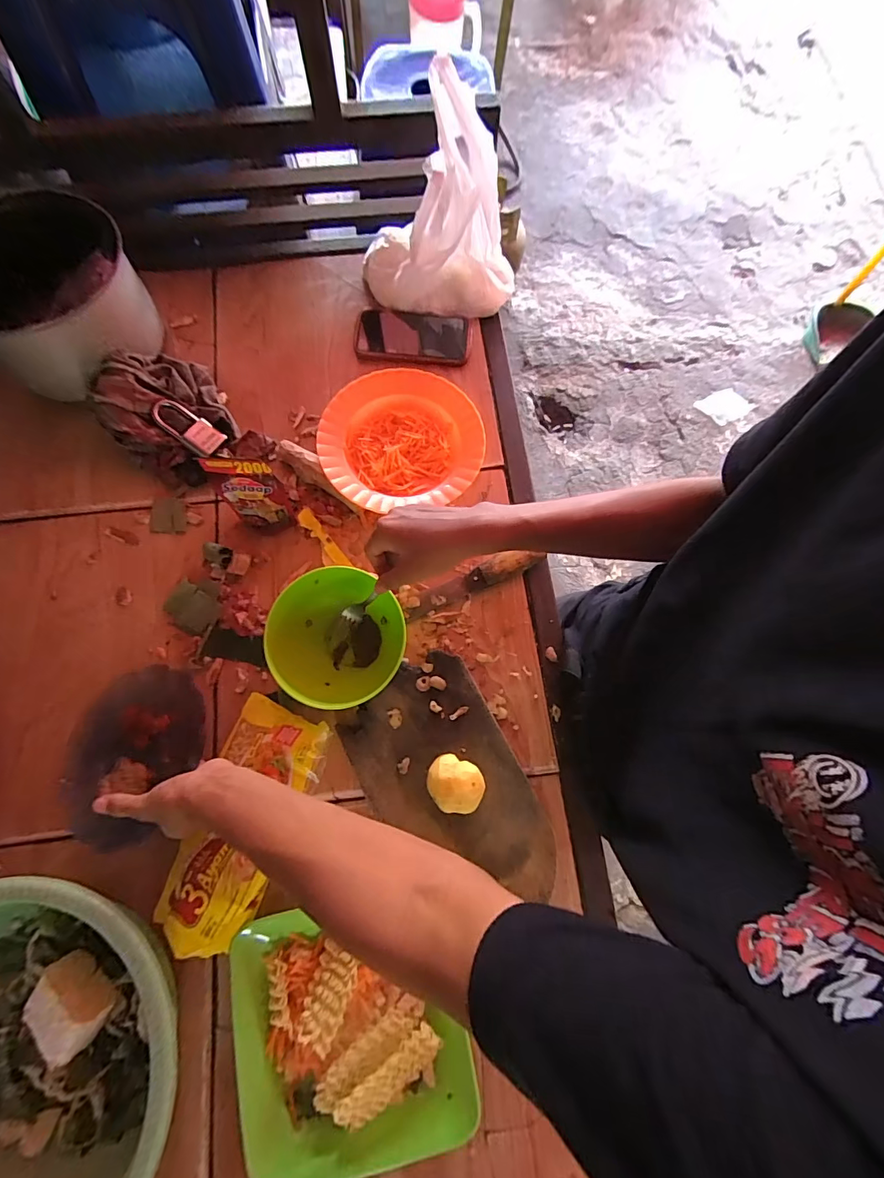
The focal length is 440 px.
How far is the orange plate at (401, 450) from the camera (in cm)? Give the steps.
Edge pixels: (316, 441), (485, 441)
Actual span: about 23.1 cm
Span in the image = 485 - 316 = 169 px
Depth = focal length * actual span / span in the image = 440 * 23.1 / 169 = 60.1 cm
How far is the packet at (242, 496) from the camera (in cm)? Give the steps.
Edge pixels: (199, 460), (294, 519)
Actual span: about 13.9 cm
Span in the image = sqrt((294 - 199)^2 + (519 - 460)^2) = 112 px
Depth = focal length * actual span / span in the image = 440 * 13.9 / 112 = 54.6 cm
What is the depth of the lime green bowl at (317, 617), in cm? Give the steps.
Edge pixels: (334, 566), (334, 711)
Actual span: about 16.7 cm
Span in the image = 711 - 566 = 145 px
Depth = focal length * actual span / span in the image = 440 * 16.7 / 145 = 50.7 cm
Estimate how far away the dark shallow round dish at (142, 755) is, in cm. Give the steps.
Edge pixels: (189, 672), (75, 836)
Actual span: about 22.4 cm
Span in the image = sqrt((189 - 75)^2 + (836 - 672)^2) = 200 px
Depth = focal length * actual span / span in the image = 440 * 22.4 / 200 = 49.3 cm
